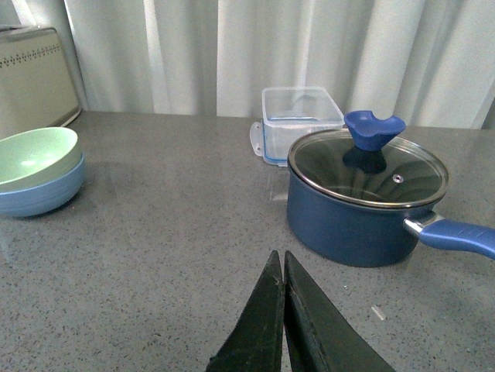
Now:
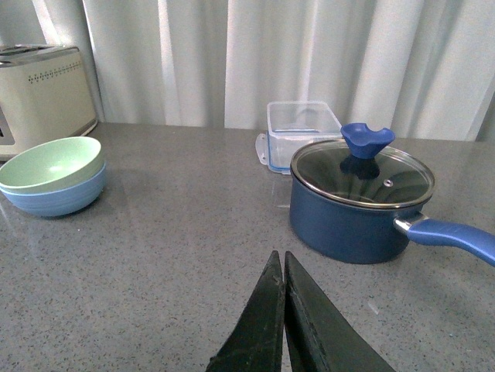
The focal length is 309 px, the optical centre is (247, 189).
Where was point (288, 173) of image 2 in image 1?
[285, 165]
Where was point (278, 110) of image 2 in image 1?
[274, 97]
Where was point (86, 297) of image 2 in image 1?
[58, 311]
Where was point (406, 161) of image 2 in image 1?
[415, 153]
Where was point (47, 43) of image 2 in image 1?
[21, 24]
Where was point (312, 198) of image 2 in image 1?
[312, 196]
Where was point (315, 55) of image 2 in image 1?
[313, 36]
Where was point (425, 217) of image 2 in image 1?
[437, 216]
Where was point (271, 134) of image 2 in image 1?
[266, 123]
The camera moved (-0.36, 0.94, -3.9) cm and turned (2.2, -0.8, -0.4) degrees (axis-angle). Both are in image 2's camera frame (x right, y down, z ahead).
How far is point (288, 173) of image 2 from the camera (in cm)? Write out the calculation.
Same point in image 1: (285, 165)
Lens distortion: small
Without the rotation = (285, 165) rotated by (-2.2, 0.8, 0.4) degrees = (289, 177)
Disparity in y = 177 - 173 = 4 px, too small to triangulate
Estimated depth ≈ 54.9 cm
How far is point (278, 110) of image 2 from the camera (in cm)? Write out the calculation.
Same point in image 1: (274, 97)
Lens distortion: small
Without the rotation = (274, 97) rotated by (-2.2, 0.8, 0.4) degrees = (279, 110)
Disparity in x = 279 - 278 = 1 px, too small to triangulate
Estimated depth ≈ 72.8 cm
